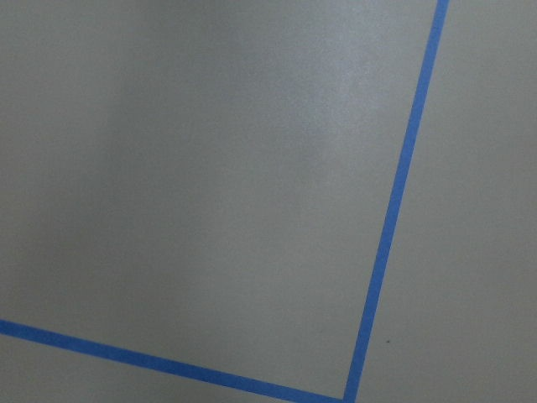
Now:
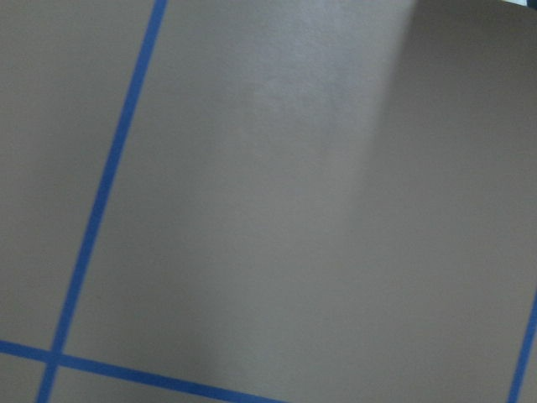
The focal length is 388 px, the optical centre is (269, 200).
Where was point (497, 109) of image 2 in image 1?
out of view
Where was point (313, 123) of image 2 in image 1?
out of view
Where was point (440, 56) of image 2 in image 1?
out of view
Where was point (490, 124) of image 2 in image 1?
out of view
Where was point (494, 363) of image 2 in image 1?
out of view
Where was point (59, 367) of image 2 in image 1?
out of view
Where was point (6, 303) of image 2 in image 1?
[284, 345]
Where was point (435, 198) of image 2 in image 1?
out of view
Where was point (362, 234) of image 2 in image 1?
out of view
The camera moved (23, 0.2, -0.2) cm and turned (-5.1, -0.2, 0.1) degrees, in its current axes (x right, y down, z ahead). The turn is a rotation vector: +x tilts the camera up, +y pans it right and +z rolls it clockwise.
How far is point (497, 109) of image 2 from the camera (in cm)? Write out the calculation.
Match in image 1: out of view, so can't triangulate
Depth ~ 36.1 cm
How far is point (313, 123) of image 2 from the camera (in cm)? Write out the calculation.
Match in image 1: out of view, so can't triangulate
Depth ~ 34.4 cm
